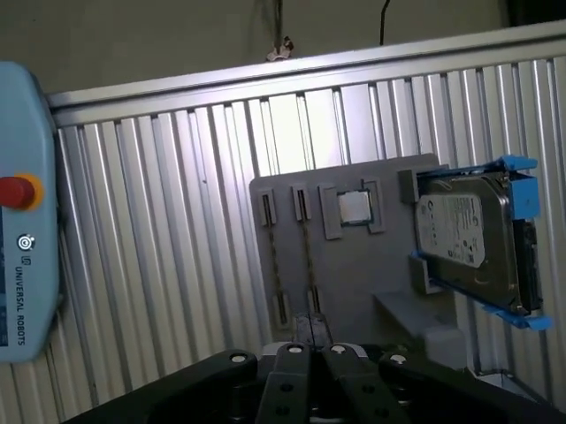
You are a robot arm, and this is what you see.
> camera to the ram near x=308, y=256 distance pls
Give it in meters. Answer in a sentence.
Judging by eye, the ram near x=308, y=256 is 0.375 m from the camera.
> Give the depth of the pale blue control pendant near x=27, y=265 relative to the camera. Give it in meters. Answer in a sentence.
The image puts the pale blue control pendant near x=27, y=265 at a depth of 0.338 m.
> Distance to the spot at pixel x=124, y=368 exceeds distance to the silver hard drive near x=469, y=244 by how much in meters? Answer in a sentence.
The spot at pixel x=124, y=368 sits deeper in the scene than the silver hard drive near x=469, y=244, by 0.105 m.
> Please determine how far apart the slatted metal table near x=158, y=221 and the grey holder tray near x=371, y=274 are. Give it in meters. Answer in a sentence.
The estimated distance from the grey holder tray near x=371, y=274 to the slatted metal table near x=158, y=221 is 0.239 m.
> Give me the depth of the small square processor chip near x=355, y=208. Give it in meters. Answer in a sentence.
The image puts the small square processor chip near x=355, y=208 at a depth of 0.369 m.
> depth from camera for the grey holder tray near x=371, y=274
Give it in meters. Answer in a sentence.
Judging by eye, the grey holder tray near x=371, y=274 is 0.381 m from the camera.
